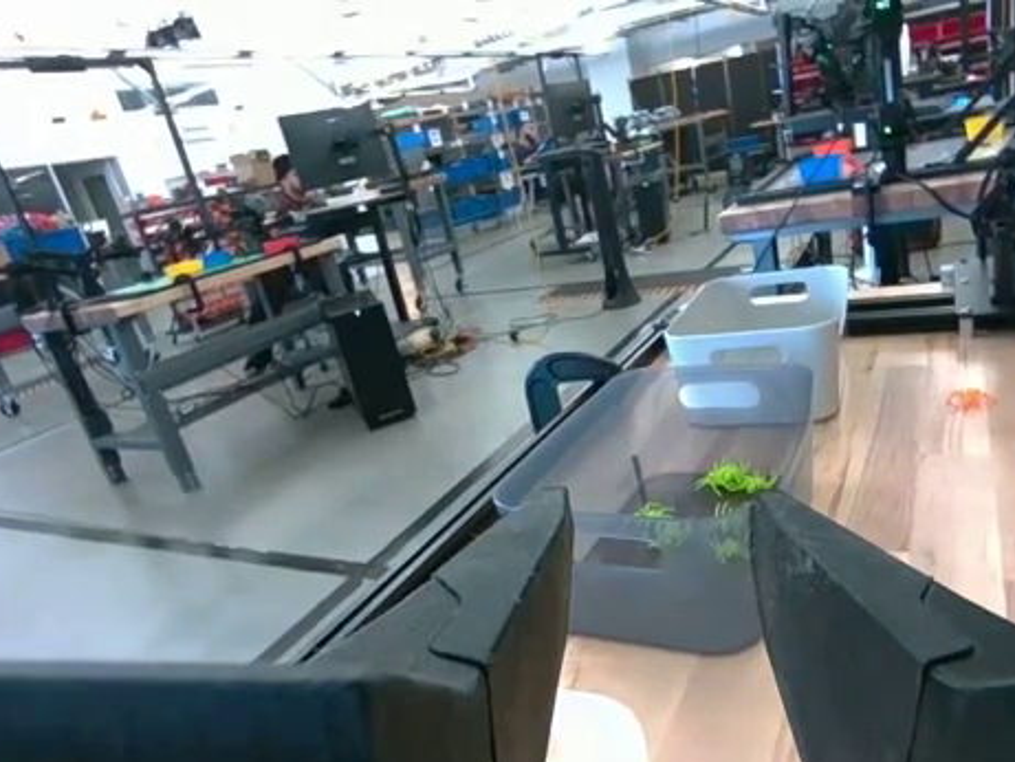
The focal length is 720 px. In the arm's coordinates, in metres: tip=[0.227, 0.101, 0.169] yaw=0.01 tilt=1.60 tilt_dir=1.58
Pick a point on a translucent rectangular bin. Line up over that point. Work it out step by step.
Translucent rectangular bin: at (670, 421)
Going straight down, the gripper lands: below the image
Gap right in the image ≈ 0.008 m
Gap up in the image ≈ 0.407 m
Image right, in the arm's axes = (cos(yaw), sin(yaw)) = (cos(0.01), sin(0.01)) = (1.000, 0.010)
Image up, in the arm's axes = (-sin(yaw), cos(yaw)) = (-0.010, 1.000)
Move = gap right * image right + gap up * image up = 0.008 * (1.000, 0.010) + 0.407 * (-0.010, 1.000) = (0.004, 0.407) m
Target = tip + move = (0.227, 0.101) + (0.004, 0.407) = (0.231, 0.508) m
Length of the move = sqrt(0.004^2 + 0.407^2) = 0.407 m
Lined up to begin with (within 0.02 m)? 0.407 >= 0.02, so no
